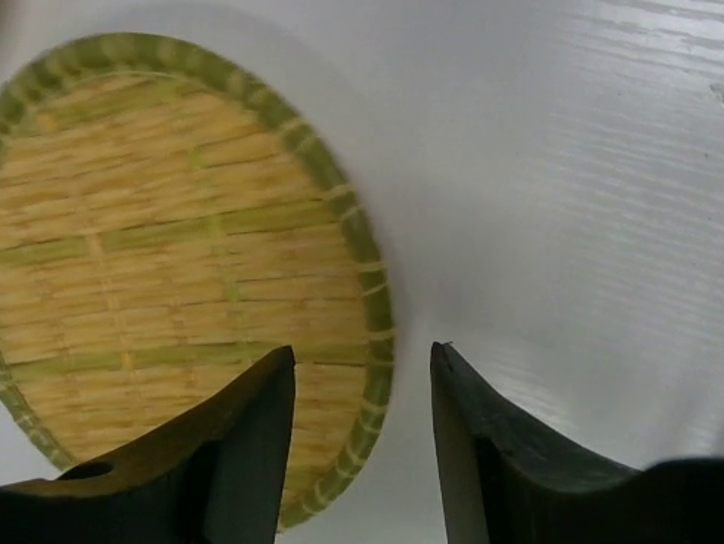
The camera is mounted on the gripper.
(1) Tell me how far into the scene the point at (467, 391) sits, measured from the camera.
Solution: 10.8 cm
(2) Looking at this photo, what's the depth of the point at (284, 541)?
Solution: 22.3 cm
(3) Compare the depth of the point at (491, 163) and the point at (248, 361); which is closer to the camera?
Solution: The point at (491, 163)
(4) Estimate the real-world distance between the point at (467, 391) and the point at (248, 361).
Solution: 10.9 cm
(5) Distance between the point at (491, 163) and the point at (284, 541) please
Solution: 16.0 cm
(6) From the camera, how far is the point at (170, 182)?
Solution: 19.4 cm
